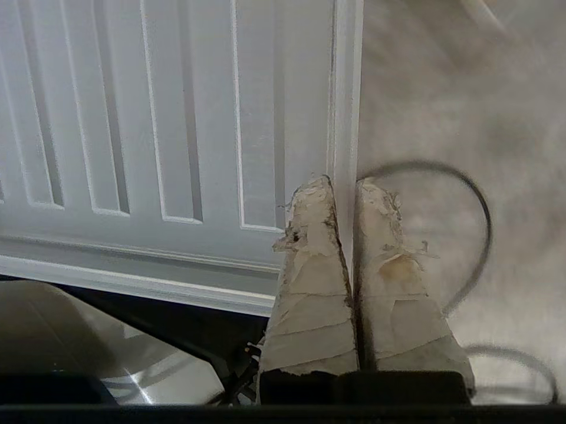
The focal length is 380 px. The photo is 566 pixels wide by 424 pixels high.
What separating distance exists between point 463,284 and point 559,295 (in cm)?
14.9

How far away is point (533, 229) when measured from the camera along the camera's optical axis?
1.643 ft

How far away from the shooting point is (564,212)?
48.6 centimetres

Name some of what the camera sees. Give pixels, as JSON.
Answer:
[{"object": "dark cable", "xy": [489, 223]}]

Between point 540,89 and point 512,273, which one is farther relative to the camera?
point 512,273

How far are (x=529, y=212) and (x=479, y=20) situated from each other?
0.26 metres

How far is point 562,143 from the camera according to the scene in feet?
1.48

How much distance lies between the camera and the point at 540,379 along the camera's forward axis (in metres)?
0.59

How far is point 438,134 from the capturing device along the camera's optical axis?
1.520 feet

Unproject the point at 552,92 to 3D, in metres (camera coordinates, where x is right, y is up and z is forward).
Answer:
(0.322, 0.143, 0.427)

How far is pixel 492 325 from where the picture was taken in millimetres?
575

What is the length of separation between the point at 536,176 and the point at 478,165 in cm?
8.0

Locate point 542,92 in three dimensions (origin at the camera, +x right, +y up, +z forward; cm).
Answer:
(31.0, 14.4, 42.9)

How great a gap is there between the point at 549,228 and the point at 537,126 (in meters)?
0.15

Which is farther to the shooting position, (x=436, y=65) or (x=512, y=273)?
(x=512, y=273)

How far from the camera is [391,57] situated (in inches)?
16.99

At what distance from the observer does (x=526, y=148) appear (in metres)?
0.46
